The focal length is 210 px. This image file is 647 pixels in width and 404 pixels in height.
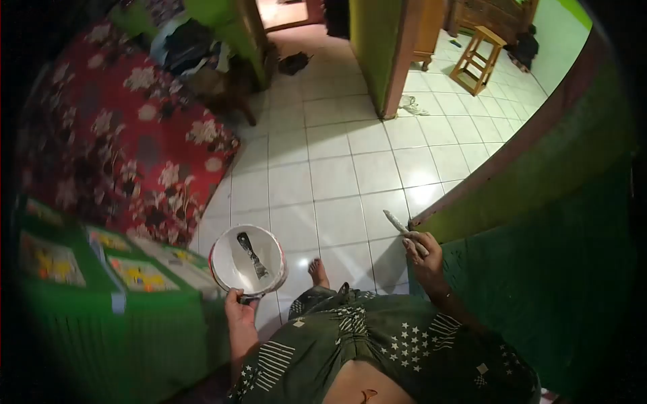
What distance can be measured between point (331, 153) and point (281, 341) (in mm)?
1255

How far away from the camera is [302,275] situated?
3.699 feet

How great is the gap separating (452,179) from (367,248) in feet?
2.523

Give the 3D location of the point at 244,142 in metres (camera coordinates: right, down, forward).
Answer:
(-0.632, -0.426, 1.449)

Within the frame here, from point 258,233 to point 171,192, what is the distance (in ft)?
2.810

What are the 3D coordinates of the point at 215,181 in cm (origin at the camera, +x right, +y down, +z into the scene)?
(-77.3, -11.3, 128.6)

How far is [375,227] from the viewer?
47.90 inches

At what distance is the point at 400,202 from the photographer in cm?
125.6

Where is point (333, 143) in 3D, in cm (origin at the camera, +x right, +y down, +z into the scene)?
(4.1, -38.1, 140.9)

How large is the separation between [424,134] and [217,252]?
1.476 metres

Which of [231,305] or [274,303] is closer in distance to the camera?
[231,305]

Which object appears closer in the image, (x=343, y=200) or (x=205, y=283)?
(x=205, y=283)

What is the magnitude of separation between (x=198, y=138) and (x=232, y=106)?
45.0 centimetres

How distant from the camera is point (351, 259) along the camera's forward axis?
114.9 centimetres

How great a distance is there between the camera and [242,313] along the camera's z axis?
1.246ft

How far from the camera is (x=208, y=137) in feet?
3.779

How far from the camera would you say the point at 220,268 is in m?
0.463

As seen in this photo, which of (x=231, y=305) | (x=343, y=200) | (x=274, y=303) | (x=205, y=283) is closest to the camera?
(x=231, y=305)

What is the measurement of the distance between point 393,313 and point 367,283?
939 millimetres

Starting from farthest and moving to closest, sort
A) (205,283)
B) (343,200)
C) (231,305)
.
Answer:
(343,200)
(205,283)
(231,305)

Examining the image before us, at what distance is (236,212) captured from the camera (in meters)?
1.307

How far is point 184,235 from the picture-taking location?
1.125 meters

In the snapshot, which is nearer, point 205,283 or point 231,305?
point 231,305
